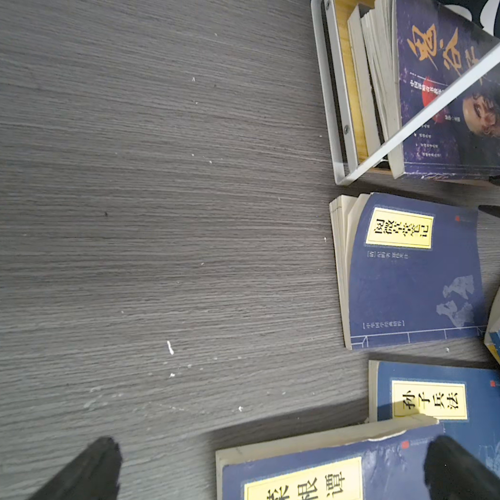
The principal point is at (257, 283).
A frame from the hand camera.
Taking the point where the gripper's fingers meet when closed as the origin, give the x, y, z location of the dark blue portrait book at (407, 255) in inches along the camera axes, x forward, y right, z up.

8.6, 5.2, 2.7

